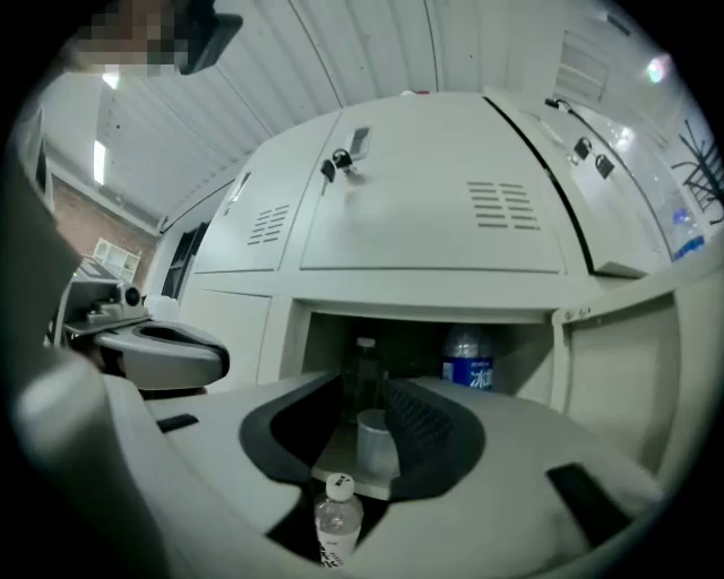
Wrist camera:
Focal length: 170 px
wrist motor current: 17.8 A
Find the distance between point <235, 197> and the camera. Measure in mm. Digits only.
Answer:
298
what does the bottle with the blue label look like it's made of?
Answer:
Looks like clear plastic.
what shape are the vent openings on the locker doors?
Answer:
They're thin horizontal slots.
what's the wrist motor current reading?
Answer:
It's reading 17.8 A.
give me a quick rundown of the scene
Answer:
Fisheye view of a pale metal locker unit with keys hanging from some of the locks. One lower compartment is open and has bottles and a cup in it, with the gripper jaws in front. There's a ribbed white ceiling overhead and a strip light off to the left.
